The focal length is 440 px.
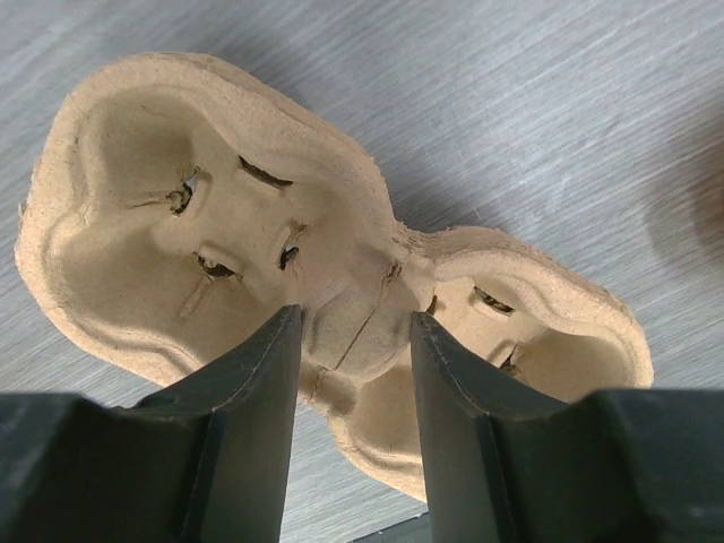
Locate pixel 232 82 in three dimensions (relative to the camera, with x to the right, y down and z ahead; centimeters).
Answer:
(-3.7, -5.3, 12.4)

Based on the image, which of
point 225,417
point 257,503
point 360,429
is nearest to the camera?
point 225,417

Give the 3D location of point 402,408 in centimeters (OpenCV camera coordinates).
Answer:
(1.7, 6.0, 19.2)

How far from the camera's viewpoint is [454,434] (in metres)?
0.088

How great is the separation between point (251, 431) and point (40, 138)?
200mm

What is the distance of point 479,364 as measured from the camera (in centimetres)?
9.6

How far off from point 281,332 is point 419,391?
1.85 inches

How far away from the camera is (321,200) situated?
16.1cm

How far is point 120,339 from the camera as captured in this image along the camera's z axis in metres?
0.154

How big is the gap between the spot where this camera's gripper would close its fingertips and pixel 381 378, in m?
0.053

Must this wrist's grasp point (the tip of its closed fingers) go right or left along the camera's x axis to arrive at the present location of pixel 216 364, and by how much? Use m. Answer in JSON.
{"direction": "left", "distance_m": 0.029}

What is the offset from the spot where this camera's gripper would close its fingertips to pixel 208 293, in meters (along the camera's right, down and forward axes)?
(-0.061, -0.009, 0.033)

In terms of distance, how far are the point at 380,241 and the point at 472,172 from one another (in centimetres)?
9.2

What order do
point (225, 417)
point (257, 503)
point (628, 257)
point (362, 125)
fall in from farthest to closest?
1. point (628, 257)
2. point (362, 125)
3. point (257, 503)
4. point (225, 417)

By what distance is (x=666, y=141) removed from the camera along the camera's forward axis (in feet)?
0.677

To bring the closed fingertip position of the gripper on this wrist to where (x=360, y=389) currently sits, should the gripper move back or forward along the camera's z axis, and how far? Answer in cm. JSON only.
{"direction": "forward", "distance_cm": 2.7}

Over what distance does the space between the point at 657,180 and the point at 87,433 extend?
0.249 metres

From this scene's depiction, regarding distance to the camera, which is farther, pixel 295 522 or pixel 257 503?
pixel 295 522

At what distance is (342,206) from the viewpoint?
5.75 inches

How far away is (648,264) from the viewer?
0.230 meters

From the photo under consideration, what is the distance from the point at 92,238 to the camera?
15.0 centimetres

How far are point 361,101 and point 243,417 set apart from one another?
15.9 cm

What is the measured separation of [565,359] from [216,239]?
0.152 m

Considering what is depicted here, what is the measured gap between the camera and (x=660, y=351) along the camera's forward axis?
0.822 ft

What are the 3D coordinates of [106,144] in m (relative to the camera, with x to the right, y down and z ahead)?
(-0.079, -0.039, 0.135)

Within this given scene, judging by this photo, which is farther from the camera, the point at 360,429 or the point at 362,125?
the point at 362,125

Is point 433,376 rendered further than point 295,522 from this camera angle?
No
